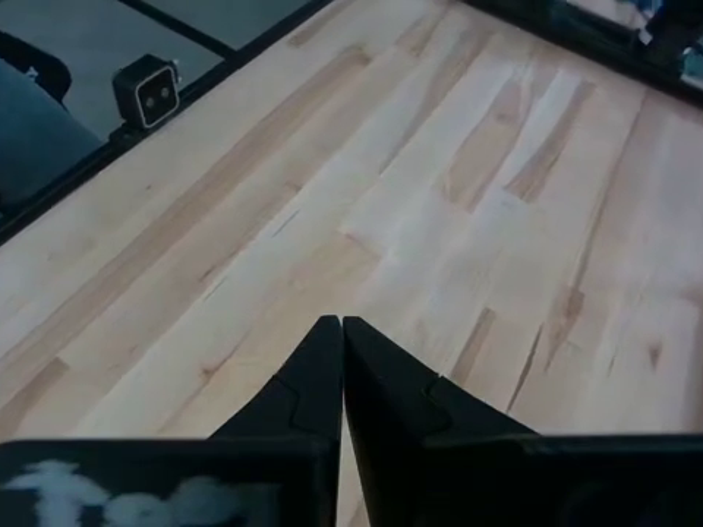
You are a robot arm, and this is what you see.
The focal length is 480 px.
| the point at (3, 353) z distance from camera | 11.1 inches. |
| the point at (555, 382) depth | 13.9 inches. |
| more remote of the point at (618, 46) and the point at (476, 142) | The point at (618, 46). |
